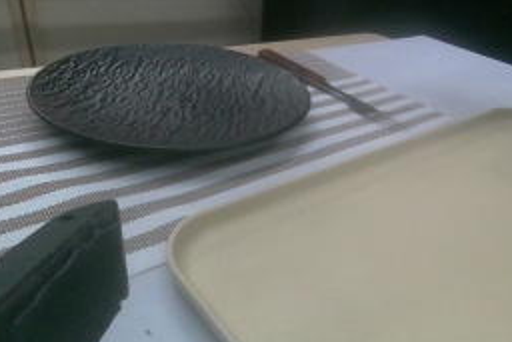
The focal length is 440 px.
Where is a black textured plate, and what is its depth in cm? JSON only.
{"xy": [155, 97], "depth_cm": 35.3}
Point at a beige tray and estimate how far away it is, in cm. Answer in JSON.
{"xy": [355, 275], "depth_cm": 21.7}
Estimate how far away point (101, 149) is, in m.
0.291
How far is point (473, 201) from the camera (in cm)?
28.8
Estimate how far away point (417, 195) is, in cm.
28.6
